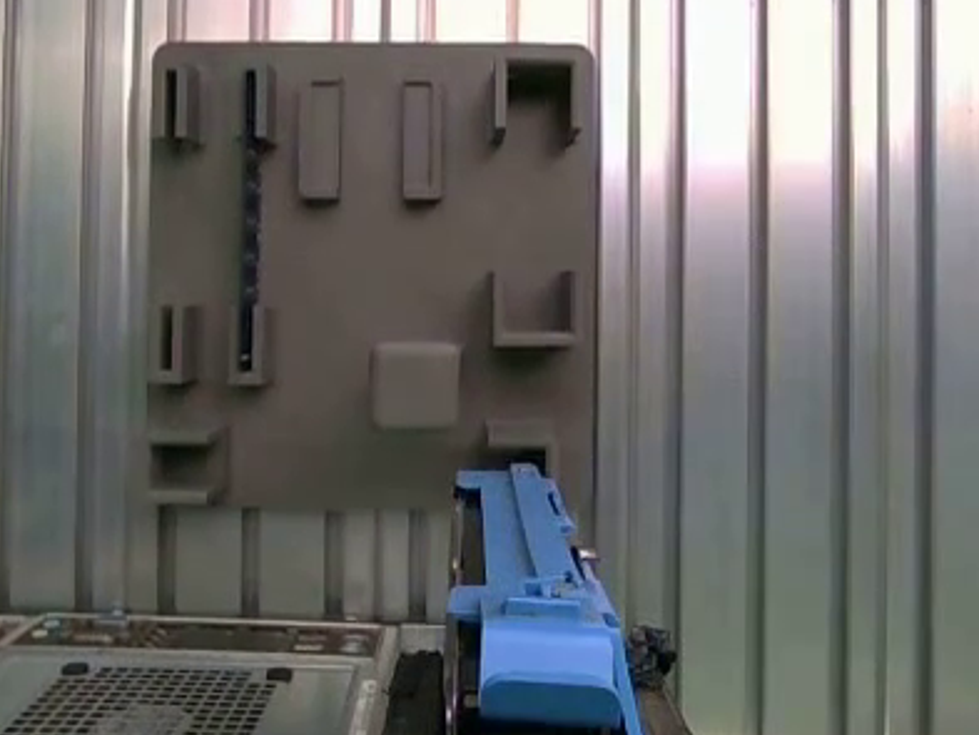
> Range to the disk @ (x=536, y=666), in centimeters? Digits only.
12.2
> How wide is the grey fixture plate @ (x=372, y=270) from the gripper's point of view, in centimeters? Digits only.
20.8
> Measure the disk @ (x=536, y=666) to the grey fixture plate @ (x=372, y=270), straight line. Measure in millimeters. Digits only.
339
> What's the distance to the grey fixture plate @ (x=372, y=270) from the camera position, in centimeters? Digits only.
45.3
